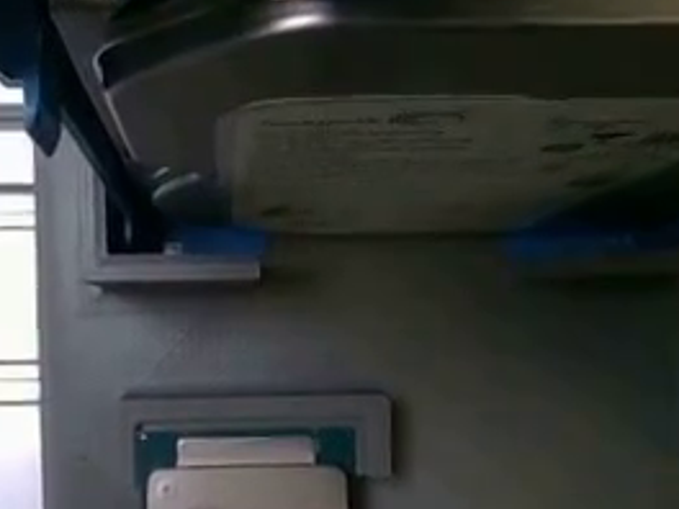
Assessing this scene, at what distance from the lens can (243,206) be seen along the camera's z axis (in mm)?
168

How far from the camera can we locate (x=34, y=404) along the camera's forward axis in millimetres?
215

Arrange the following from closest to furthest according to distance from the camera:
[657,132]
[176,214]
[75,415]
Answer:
[657,132] < [176,214] < [75,415]

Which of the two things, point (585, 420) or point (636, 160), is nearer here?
point (636, 160)

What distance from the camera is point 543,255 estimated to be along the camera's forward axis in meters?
0.214

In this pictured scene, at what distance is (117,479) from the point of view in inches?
8.07

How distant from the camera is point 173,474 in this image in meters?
0.197

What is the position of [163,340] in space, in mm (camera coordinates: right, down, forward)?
(-37, 18, 211)

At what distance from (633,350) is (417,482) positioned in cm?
5.4

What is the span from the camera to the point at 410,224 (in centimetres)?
19.9

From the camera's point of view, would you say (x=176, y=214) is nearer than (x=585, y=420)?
Yes

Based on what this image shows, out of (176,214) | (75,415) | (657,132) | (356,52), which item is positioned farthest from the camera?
(75,415)

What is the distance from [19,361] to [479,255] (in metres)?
0.102

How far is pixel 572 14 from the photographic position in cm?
7.9

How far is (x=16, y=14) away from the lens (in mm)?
77

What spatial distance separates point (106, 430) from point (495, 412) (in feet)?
0.272

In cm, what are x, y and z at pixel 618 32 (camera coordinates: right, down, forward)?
(2.1, -1.7, 8.2)

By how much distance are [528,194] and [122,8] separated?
0.095m

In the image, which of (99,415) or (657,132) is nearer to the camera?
(657,132)

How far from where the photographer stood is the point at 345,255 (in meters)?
0.218

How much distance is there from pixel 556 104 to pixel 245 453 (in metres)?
0.118

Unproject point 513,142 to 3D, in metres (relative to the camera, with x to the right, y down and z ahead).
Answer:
(0.020, -0.013, 0.123)

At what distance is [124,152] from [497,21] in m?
0.064
